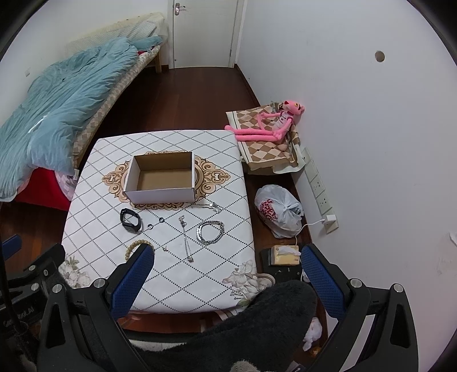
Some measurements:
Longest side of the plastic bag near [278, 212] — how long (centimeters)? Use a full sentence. At its longest, the plastic bag near [278, 212] measures roughly 31.6 centimeters.
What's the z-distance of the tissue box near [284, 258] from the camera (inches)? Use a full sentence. The tissue box near [284, 258] has a depth from the camera of 29.8 inches.
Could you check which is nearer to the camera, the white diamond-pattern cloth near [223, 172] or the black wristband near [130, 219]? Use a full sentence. Of the two, the white diamond-pattern cloth near [223, 172] and the black wristband near [130, 219], the one nearest the camera is the black wristband.
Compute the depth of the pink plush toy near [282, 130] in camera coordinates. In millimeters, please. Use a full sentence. In this image, the depth of the pink plush toy near [282, 130] is roughly 827 millimeters.
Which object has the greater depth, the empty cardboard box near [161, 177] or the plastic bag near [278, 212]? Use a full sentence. Given the empty cardboard box near [161, 177] and the plastic bag near [278, 212], the farther one from the lens is the plastic bag.
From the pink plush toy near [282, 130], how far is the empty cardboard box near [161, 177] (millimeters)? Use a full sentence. The empty cardboard box near [161, 177] lies at a distance from the pink plush toy near [282, 130] of about 644 millimeters.
